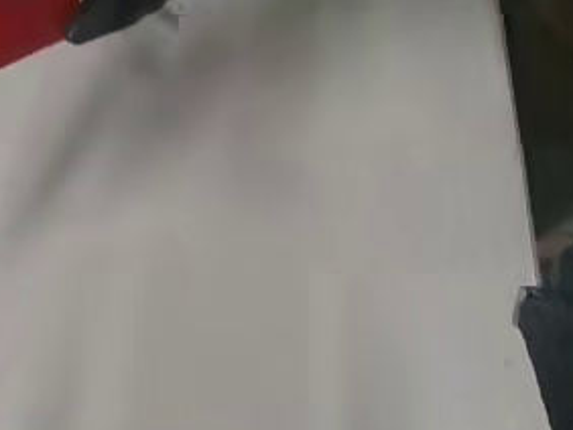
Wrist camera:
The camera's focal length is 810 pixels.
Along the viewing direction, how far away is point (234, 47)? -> Approximately 34.6 cm
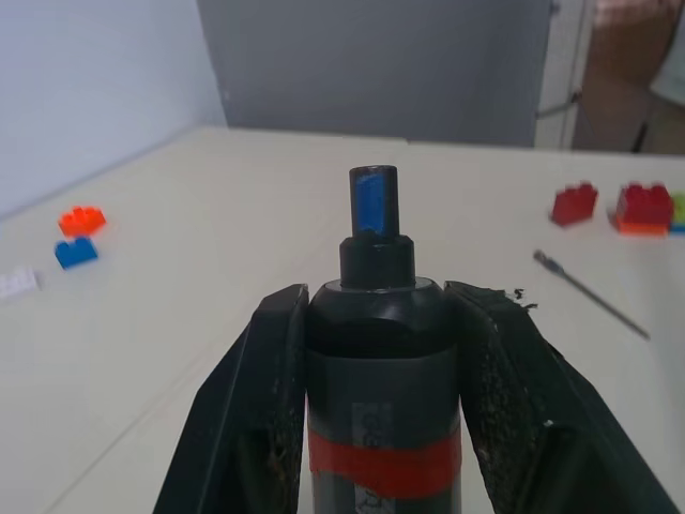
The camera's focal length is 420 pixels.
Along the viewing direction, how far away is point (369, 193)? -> Approximately 8.1 cm
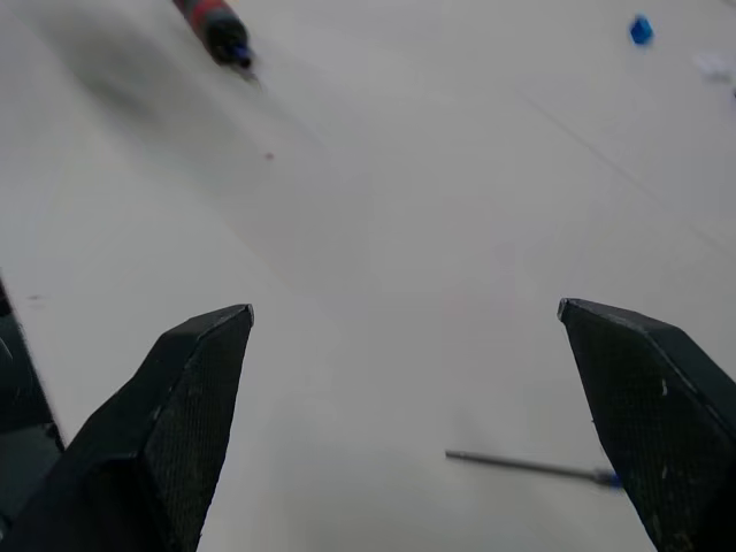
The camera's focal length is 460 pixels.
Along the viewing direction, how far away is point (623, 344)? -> Approximately 7.8 cm
